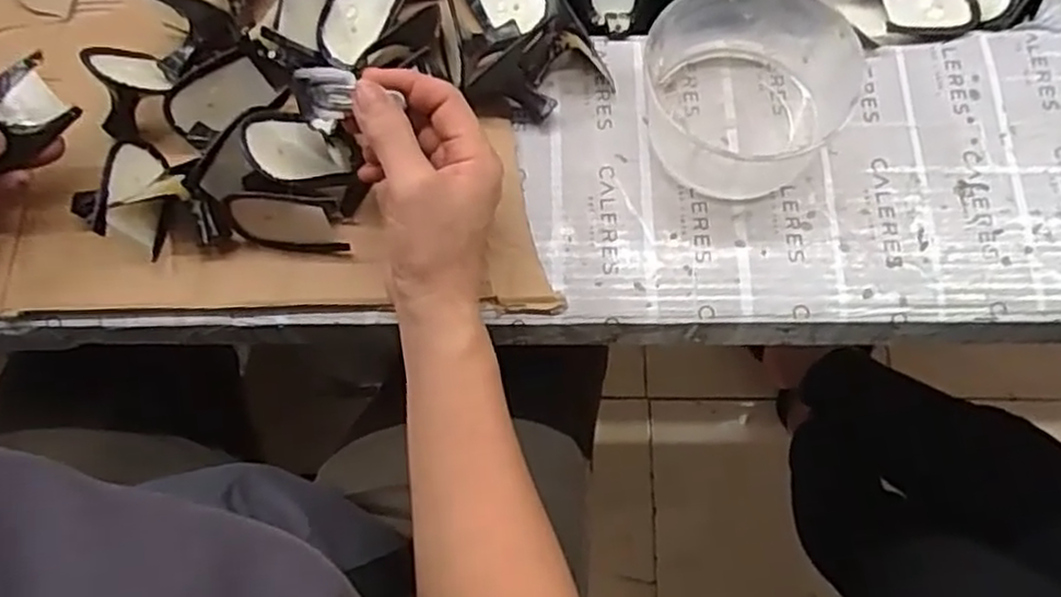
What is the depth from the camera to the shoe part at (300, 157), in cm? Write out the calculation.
Edge pixels: (242, 142), (358, 162)
Physical span across the line of sight ≈ 6.6 cm
Apparent span = sqrt((358 - 242)^2 + (162 - 142)^2) = 118 px
Focal length ≈ 780 px
Depth = focal length * physical span / apparent span = 780 * 6.6 / 118 = 43.6 cm
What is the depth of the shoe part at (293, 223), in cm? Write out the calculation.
Edge pixels: (229, 229), (349, 243)
Physical span across the line of sight ≈ 6.9 cm
Apparent span = sqrt((349 - 229)^2 + (243 - 229)^2) = 121 px
Depth = focal length * physical span / apparent span = 780 * 6.9 / 121 = 44.5 cm
